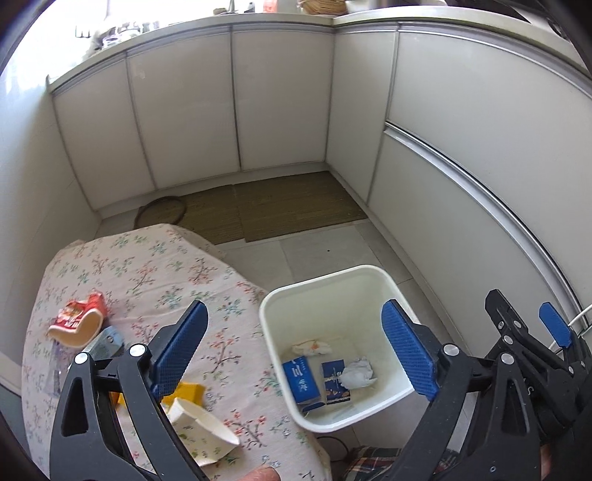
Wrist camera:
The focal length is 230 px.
1. How far does the camera sit from the point at <377, 146>, in cm? Round it. Just the number.
65
2. How far is the point at <377, 209> from where the picture was taken, in cm? Round it. Just the number.
74
3. Tell me which of the point at <309, 220> and the point at <376, 84> sits nearer to the lens.
point at <376, 84>
4. Which is at a greater distance from the camera, the point at <425, 181> or the point at <358, 97>?
point at <358, 97>
5. How far are the point at <360, 137> and the point at <425, 181> from each other, in cm? Round it. Just the number.
33
6. Estimate depth: the point at <360, 137>. In cm, please. Round it. Just the number.
72
7. Determine the distance from the point at <377, 209> to the point at <358, 97>. In cm, please. Round it. Just the number.
40
8. Report the point-to-point distance between the point at <376, 84> and the point at <309, 220>. In cm, please. Round it. Just the number.
55
